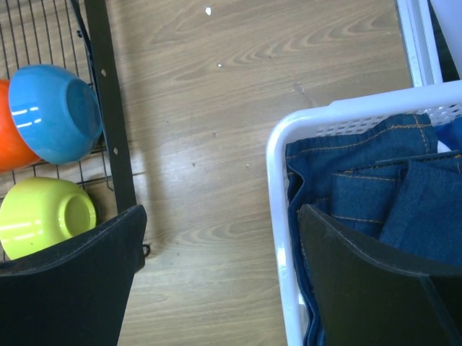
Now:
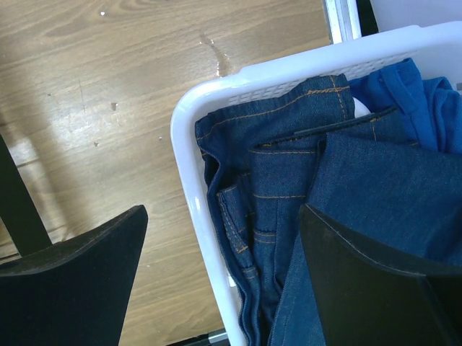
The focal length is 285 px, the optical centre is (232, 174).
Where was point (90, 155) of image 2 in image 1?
[187, 173]
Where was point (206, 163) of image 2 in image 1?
[290, 182]
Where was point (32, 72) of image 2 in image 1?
[160, 104]
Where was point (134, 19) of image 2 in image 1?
[242, 70]
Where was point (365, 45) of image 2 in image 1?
[448, 89]
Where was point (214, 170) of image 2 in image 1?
[298, 187]
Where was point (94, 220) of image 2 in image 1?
[179, 229]
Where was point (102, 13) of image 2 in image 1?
[219, 65]
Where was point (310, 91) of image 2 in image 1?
[392, 126]
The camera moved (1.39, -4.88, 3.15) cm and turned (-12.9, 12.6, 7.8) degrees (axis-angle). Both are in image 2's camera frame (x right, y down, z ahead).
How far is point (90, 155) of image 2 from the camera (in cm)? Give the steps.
Match in image 1: (187, 173)
Lens distortion: small
Corrected for the turn = (187, 173) rotated by (12.9, -12.6, -7.8) degrees = (113, 117)
Shift in y = 117 - 155 = -38 px
Pixels from centre = 117 - 174 = -57 px
Depth = (focal length * move down - pixels from centre * move ahead) / shift = (285 * (-4.88) - (-57) * 3.15) / (-38) = (-1390.8 - (-179.55)) / (-38) = -1211.25 / (-38) = 31.9 cm
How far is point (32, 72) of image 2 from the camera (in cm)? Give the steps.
Match in image 1: (160, 104)
Lens distortion: small
Corrected for the turn = (160, 104) rotated by (12.9, -12.6, -7.8) degrees = (62, 38)
Shift in y = 38 - 72 = -34 px
Pixels from centre = 38 - 174 = -136 px
Depth = (focal length * move down - pixels from centre * move ahead) / shift = (285 * (-4.88) - (-136) * 3.15) / (-34) = (-1390.8 - (-428.4)) / (-34) = -962.4 / (-34) = 28.3 cm
